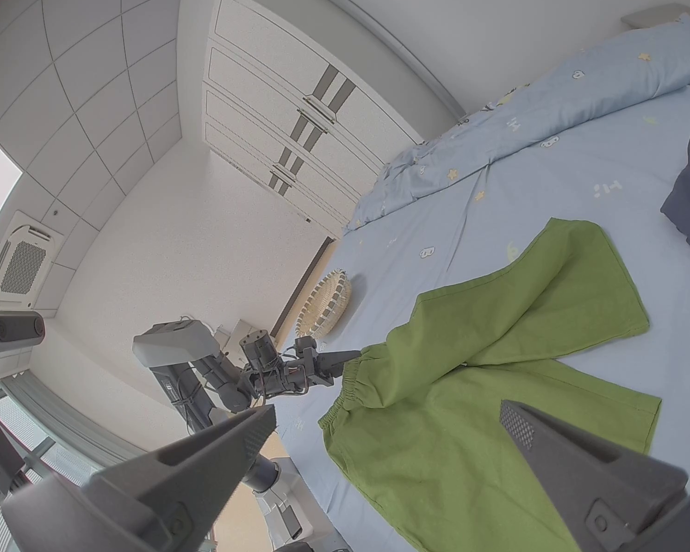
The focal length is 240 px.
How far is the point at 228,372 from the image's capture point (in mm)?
424

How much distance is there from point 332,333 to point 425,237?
0.41m

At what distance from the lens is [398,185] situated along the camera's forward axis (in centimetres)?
95.0

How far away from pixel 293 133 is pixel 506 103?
4.644 ft

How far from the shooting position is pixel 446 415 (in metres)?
0.28

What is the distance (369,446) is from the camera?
1.155ft

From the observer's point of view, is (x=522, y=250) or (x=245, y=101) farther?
(x=245, y=101)

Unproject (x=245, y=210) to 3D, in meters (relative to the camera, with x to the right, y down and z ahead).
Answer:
(-1.502, -0.986, 3.492)

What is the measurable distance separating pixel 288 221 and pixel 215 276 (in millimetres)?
1374

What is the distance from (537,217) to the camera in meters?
0.34

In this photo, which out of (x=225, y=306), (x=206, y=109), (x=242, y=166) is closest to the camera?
(x=206, y=109)

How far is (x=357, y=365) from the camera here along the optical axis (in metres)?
0.41

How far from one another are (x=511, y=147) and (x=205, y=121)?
238.1 cm

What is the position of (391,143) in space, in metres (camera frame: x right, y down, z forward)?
(0.254, -0.777, 1.288)

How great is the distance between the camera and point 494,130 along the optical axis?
52.5 centimetres

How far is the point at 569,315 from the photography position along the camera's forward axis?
0.692 ft

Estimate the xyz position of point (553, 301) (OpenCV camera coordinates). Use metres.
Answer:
(0.270, 0.030, 0.240)

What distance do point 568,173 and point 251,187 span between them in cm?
391.9

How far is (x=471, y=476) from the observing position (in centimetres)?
20.2

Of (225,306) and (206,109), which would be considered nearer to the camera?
(206,109)

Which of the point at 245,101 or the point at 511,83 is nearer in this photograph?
the point at 511,83

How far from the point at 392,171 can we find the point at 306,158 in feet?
2.93

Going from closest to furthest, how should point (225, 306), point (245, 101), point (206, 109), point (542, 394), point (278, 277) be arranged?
point (542, 394)
point (245, 101)
point (206, 109)
point (225, 306)
point (278, 277)
